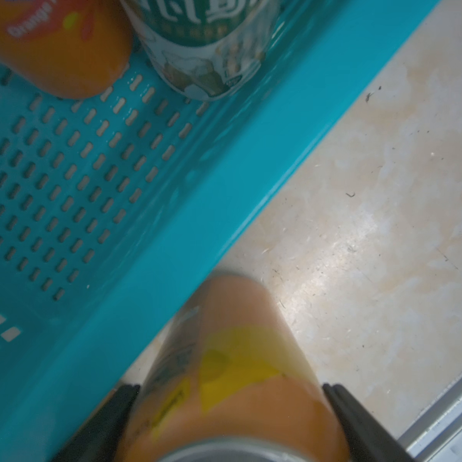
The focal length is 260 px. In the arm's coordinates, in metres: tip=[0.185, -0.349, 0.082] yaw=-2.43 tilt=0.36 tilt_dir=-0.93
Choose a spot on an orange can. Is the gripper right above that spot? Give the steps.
Orange can: pixel (231, 400)
Spot straight below the gripper: (219, 316)
Error right in the image: about 0.001 m
Error up in the image: about 0.021 m (as if seen from straight overhead; perspective puts the point's pixel below the landing spot)
Image right, in the arm's axes = (cos(yaw), sin(yaw)) = (cos(-2.43), sin(-2.43)) = (-0.757, -0.653)
Image up, in the arm's axes = (-sin(yaw), cos(yaw)) = (0.653, -0.757)
Move = error right * image right + error up * image up = 0.001 * (-0.757, -0.653) + 0.021 * (0.653, -0.757) = (0.013, -0.017) m
Goal = tip + move = (0.185, -0.349) + (0.013, -0.017) = (0.198, -0.366) m
Distance to move = sqrt(0.013^2 + (-0.017)^2) = 0.021 m
Lined up (within 0.02 m)? 0.021 >= 0.02, so no
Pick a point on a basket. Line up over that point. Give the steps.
Basket: pixel (41, 217)
Spot straight below the gripper: (219, 316)
Error right in the image: about -0.103 m
Error up in the image: about 0.058 m
Image right, in the arm's axes = (cos(yaw), sin(yaw)) = (cos(-2.43), sin(-2.43)) = (-0.757, -0.653)
Image up, in the arm's axes = (-sin(yaw), cos(yaw)) = (0.653, -0.757)
Move = error right * image right + error up * image up = -0.103 * (-0.757, -0.653) + 0.058 * (0.653, -0.757) = (0.116, 0.023) m
Goal = tip + move = (0.185, -0.349) + (0.116, 0.023) = (0.301, -0.326) m
Distance to move = sqrt(0.116^2 + 0.023^2) = 0.118 m
Lined up before the move (within 0.02 m)? 0.118 >= 0.02, so no
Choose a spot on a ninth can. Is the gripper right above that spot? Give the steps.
Ninth can: pixel (205, 41)
Spot straight below the gripper: (219, 316)
Error right in the image: about -0.005 m
Error up in the image: about 0.110 m
Image right, in the arm's axes = (cos(yaw), sin(yaw)) = (cos(-2.43), sin(-2.43)) = (-0.757, -0.653)
Image up, in the arm's axes = (-sin(yaw), cos(yaw)) = (0.653, -0.757)
Move = error right * image right + error up * image up = -0.005 * (-0.757, -0.653) + 0.110 * (0.653, -0.757) = (0.076, -0.080) m
Goal = tip + move = (0.185, -0.349) + (0.076, -0.080) = (0.261, -0.429) m
Distance to move = sqrt(0.076^2 + (-0.080)^2) = 0.110 m
Lined up (within 0.02 m)? 0.110 >= 0.02, so no
